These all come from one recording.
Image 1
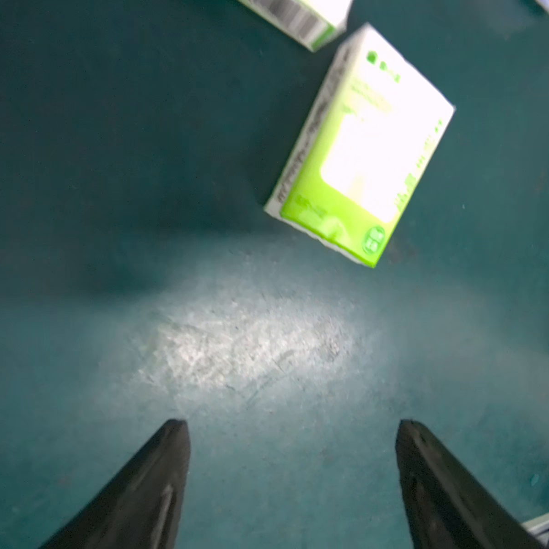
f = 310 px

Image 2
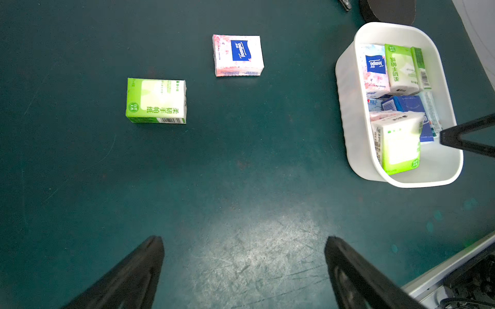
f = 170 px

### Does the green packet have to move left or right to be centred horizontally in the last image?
right

